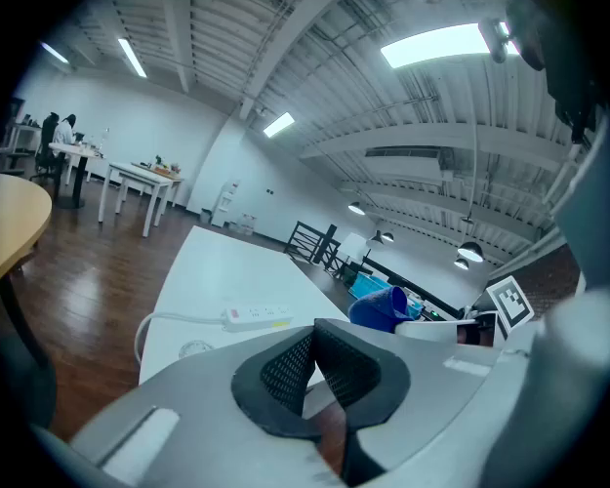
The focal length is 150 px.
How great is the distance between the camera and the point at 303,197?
4.633m

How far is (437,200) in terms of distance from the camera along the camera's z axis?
2.551 metres

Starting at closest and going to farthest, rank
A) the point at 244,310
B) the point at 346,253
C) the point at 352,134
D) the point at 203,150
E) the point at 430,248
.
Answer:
1. the point at 244,310
2. the point at 346,253
3. the point at 352,134
4. the point at 203,150
5. the point at 430,248

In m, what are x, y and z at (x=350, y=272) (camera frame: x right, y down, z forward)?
(0.413, 0.260, 1.277)

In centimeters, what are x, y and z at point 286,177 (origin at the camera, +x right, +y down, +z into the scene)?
(-55.4, -198.3, 413.2)

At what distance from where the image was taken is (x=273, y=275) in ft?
2.059

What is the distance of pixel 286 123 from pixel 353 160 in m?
2.016

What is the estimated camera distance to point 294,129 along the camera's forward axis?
3070 mm

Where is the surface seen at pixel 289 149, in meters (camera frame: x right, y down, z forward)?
(-0.452, -2.666, 3.750)

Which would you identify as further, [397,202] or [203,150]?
[397,202]

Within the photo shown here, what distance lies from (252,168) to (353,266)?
366.7 centimetres

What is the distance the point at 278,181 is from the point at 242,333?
433.8cm

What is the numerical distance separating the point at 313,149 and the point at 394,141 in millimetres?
2263

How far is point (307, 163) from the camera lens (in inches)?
165.51

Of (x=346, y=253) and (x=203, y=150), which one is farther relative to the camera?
(x=203, y=150)

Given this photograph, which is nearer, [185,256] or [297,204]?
[185,256]

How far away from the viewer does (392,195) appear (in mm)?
3474

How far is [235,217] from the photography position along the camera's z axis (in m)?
3.820

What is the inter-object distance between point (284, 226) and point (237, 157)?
2.430m

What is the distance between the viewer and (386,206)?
4.873 m

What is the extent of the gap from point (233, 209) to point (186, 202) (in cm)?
122.3

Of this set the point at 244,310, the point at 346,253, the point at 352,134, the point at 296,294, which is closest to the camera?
the point at 244,310

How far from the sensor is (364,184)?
4.248 metres
